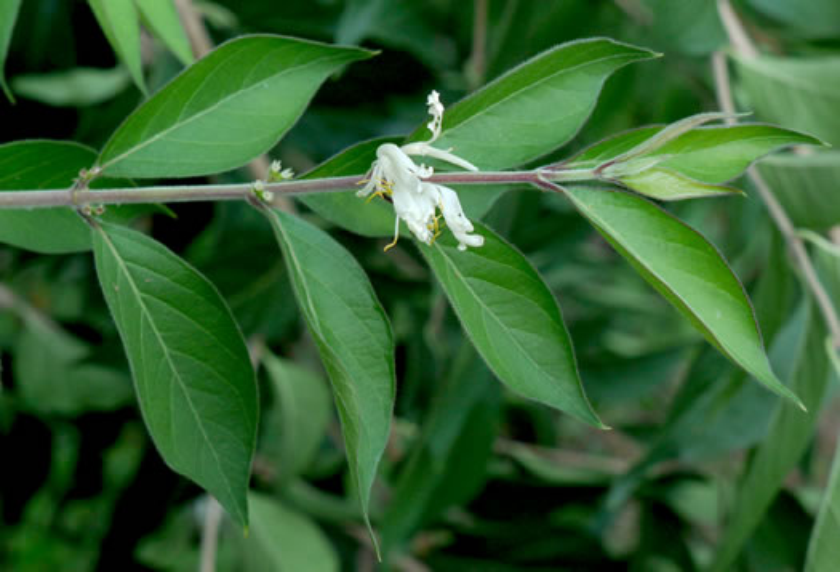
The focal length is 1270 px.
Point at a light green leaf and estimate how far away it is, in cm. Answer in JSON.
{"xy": [344, 338], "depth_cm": 21.8}
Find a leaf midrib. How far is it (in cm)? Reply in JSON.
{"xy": [170, 362], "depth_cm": 22.6}
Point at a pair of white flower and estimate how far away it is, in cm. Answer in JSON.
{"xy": [420, 189], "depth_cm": 21.1}
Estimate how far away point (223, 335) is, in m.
0.227
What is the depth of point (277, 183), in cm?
21.8
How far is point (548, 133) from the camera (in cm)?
22.4
